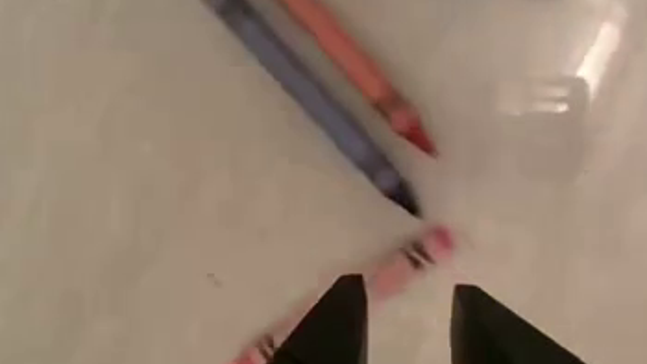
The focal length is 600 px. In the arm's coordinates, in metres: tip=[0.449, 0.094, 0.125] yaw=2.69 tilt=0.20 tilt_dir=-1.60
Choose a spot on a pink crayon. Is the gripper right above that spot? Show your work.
Pink crayon: pixel (394, 270)
Going straight down, the gripper lands at: (404, 208)
Gap right in the image ≈ -0.003 m
Gap up in the image ≈ -0.024 m
Image right, in the arm's axes = (cos(yaw), sin(yaw)) = (cos(2.69), sin(2.69)) = (-0.900, 0.436)
Image up, in the arm's axes = (-sin(yaw), cos(yaw)) = (-0.436, -0.900)
Move = gap right * image right + gap up * image up = -0.003 * (-0.900, 0.436) + (-0.024) * (-0.436, -0.900) = (0.013, 0.020) m
Goal = tip + move = (0.449, 0.094) + (0.013, 0.020) = (0.462, 0.114) m
Distance to move = sqrt(0.013^2 + 0.020^2) = 0.024 m
Lined up (within 0.02 m)? 0.024 >= 0.02, so no
